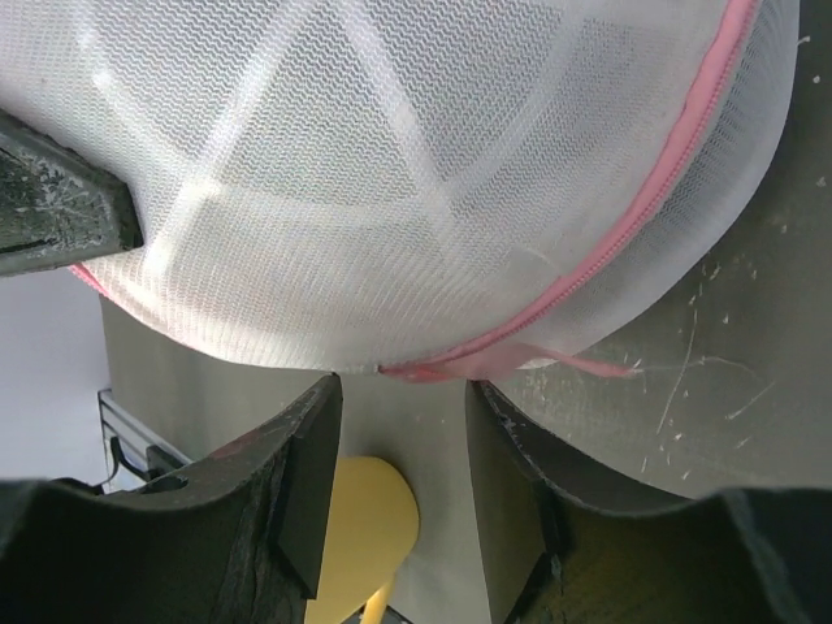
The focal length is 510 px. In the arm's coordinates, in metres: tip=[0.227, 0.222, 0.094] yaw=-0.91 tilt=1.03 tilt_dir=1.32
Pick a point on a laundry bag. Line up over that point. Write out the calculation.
Laundry bag: at (432, 189)
Where the gripper would land: (549, 349)
Gap right in the image: about 0.042 m, after correcting for the viewing angle (in raw pixels, the point is left of the landing spot)
Gap up in the image: about 0.049 m
Image right, in the arm's axes = (cos(yaw), sin(yaw)) = (cos(-0.91), sin(-0.91)) = (0.614, -0.790)
Image up, in the arm's axes = (-sin(yaw), cos(yaw)) = (0.790, 0.614)
Move = gap right * image right + gap up * image up = 0.042 * (0.614, -0.790) + 0.049 * (0.790, 0.614) = (0.064, -0.003) m
New position = tip + move = (0.227, 0.222) + (0.064, -0.003) = (0.291, 0.219) m
Distance to move = sqrt(0.064^2 + (-0.003)^2) = 0.064 m
Lined up before moving (within 0.02 m)? 0.064 >= 0.02, so no
